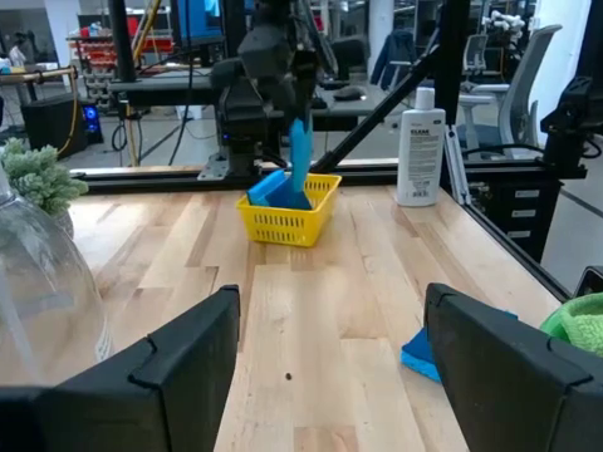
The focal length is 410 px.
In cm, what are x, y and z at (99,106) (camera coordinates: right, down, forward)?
(-264.2, -157.3, 527.6)

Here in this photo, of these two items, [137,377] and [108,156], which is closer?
[137,377]

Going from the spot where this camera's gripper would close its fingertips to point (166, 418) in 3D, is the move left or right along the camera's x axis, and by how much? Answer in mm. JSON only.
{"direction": "left", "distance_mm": 29}

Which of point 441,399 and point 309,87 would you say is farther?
point 309,87

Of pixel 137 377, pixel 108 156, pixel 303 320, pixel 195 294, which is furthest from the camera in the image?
pixel 108 156

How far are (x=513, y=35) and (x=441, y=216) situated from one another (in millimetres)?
4721

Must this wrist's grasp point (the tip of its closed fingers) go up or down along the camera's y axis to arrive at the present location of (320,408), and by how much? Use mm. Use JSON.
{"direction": "down", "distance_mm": 118}

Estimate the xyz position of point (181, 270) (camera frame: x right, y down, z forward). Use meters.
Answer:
(-0.148, 0.055, 0.498)

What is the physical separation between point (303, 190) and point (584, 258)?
98.00 inches

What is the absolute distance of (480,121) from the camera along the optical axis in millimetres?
2664

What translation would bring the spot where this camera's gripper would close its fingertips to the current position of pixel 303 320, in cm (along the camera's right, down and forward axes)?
(-0.7, 7.4, 29.4)

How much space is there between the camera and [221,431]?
0.289 m

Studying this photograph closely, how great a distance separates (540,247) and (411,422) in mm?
680

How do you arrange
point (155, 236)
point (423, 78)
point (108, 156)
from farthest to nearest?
point (108, 156) → point (423, 78) → point (155, 236)

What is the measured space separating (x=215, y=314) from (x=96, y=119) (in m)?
5.835

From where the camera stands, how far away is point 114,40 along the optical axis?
4.013 feet

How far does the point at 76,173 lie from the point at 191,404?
88.1 cm

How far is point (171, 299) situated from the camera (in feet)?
1.448

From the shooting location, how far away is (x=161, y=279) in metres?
0.480

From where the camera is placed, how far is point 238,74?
1.616 feet

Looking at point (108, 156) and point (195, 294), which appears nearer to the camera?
point (195, 294)

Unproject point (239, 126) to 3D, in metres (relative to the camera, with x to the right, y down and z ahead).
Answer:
(-0.108, -0.173, 0.705)

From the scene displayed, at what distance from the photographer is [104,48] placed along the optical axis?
523.9cm

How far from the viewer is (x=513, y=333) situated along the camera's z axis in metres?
0.076

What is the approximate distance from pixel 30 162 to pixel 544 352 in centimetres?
56.0

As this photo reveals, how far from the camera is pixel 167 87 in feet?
3.961

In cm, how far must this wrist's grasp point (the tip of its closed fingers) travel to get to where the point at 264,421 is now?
22.6
